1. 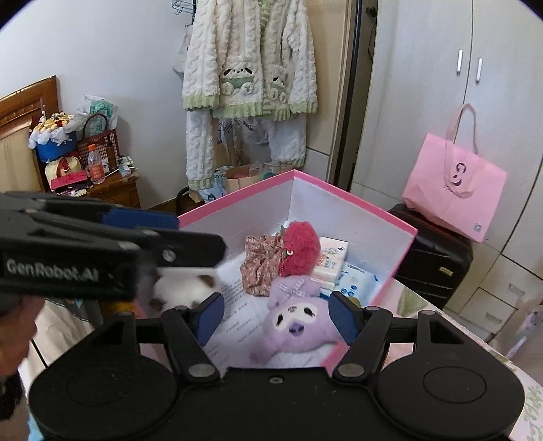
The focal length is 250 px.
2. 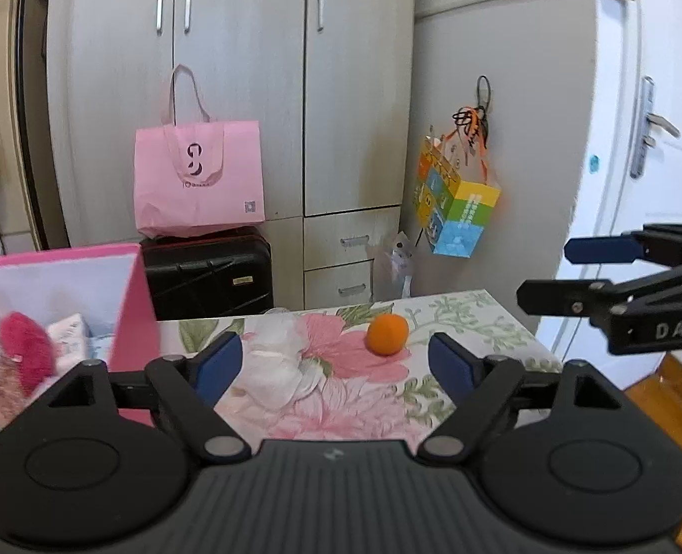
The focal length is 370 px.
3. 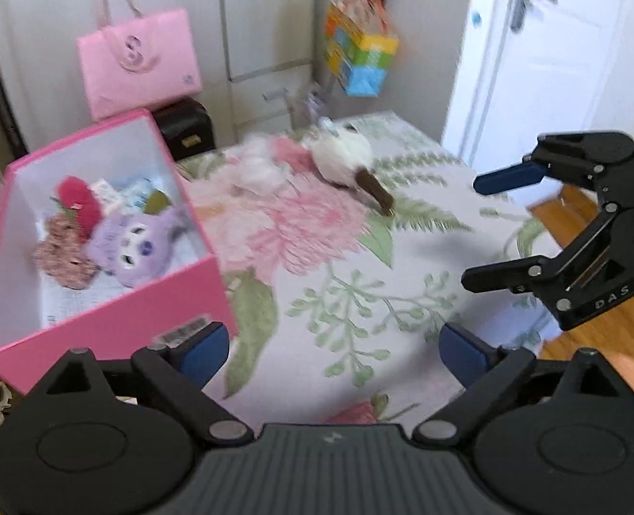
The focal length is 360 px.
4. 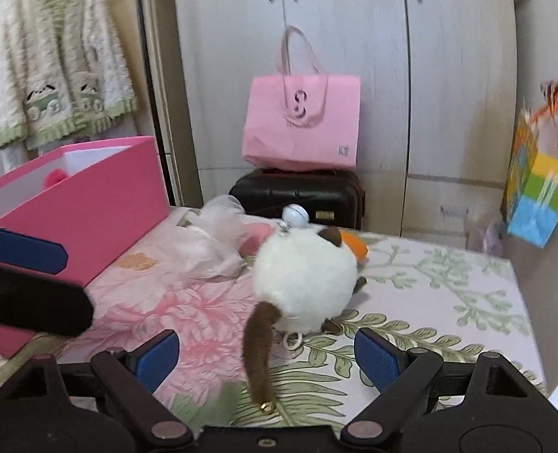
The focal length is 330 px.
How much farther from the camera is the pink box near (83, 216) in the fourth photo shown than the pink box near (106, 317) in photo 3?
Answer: 8.3 centimeters
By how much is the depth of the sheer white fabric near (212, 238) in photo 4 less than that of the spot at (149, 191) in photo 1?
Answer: 110.2 centimeters
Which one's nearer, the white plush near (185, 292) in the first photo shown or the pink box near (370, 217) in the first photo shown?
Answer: The white plush
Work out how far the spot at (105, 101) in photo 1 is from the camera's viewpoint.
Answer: 86.7 centimeters
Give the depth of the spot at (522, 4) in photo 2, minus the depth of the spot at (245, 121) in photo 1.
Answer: -68.7 centimeters
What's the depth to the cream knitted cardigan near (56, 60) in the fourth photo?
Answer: 81.4 centimeters
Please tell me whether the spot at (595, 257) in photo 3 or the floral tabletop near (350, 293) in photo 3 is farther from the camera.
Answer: The floral tabletop near (350, 293) in photo 3
